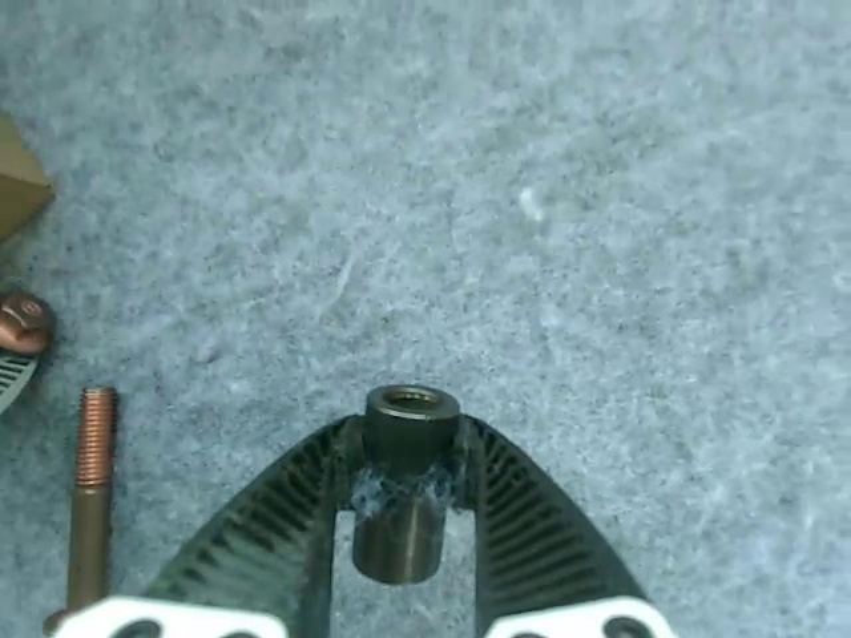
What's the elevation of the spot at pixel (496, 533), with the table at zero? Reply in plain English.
Measured up from the table, the spot at pixel (496, 533) is at 2.7 inches.
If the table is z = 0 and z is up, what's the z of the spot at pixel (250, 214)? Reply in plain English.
The spot at pixel (250, 214) is 0.0 inches above the table.
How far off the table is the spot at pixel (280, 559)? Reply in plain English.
Relative to the table, the height of the spot at pixel (280, 559) is 3.2 inches.
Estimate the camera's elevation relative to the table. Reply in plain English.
The lens's height over the table is 6.3 inches.
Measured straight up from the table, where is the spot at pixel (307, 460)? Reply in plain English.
The spot at pixel (307, 460) is 2.3 inches above the table.
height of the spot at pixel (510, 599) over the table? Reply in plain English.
The spot at pixel (510, 599) is 3.2 inches above the table.
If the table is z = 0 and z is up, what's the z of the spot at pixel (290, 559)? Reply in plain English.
Relative to the table, the height of the spot at pixel (290, 559) is 3.2 inches.
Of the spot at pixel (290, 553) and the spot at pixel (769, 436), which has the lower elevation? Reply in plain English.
Of the spot at pixel (290, 553) and the spot at pixel (769, 436), the spot at pixel (769, 436) is lower.
